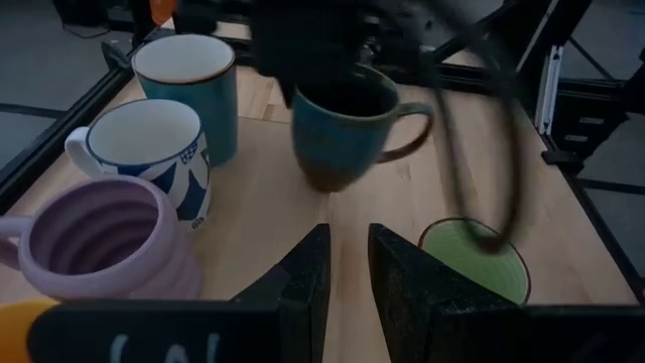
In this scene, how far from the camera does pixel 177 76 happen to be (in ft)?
0.939

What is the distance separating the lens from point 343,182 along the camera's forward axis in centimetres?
34.3

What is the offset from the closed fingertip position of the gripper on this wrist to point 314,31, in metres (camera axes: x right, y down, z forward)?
(-0.016, -0.105, 0.073)

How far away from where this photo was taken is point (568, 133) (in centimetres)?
68.9

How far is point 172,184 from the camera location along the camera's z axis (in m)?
0.251

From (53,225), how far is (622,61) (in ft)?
11.758

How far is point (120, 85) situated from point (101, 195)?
16.49 inches

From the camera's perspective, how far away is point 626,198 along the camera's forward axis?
1.759 metres

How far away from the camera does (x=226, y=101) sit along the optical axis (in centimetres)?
32.8

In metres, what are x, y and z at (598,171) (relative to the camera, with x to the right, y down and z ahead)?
(1.603, -0.076, 1.893)

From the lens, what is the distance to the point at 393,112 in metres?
0.276

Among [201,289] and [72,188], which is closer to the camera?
[72,188]

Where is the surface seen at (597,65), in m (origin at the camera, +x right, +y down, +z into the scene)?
(2.081, -0.915, 2.467)

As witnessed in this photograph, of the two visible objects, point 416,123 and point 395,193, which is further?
point 416,123

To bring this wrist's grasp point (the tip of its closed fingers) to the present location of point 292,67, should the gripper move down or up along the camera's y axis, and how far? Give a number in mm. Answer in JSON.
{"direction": "up", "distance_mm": 91}

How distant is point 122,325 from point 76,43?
310.4 centimetres

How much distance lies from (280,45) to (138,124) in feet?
0.460

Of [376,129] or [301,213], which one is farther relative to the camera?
[301,213]

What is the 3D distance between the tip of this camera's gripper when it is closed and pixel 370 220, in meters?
0.300

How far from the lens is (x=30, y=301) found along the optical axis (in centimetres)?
17.0

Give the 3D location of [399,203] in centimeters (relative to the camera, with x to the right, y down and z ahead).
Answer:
(9.8, 2.4, 42.9)

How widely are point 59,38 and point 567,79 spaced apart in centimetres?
311.4

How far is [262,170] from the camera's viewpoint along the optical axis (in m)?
0.385

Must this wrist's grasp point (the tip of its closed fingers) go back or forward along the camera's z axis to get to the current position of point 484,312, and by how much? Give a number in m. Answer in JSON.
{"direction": "back", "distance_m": 0.065}

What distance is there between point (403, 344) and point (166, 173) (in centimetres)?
21.8

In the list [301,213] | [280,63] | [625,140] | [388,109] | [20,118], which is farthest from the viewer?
[625,140]

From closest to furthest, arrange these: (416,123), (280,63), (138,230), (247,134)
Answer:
(280,63) < (138,230) < (247,134) < (416,123)
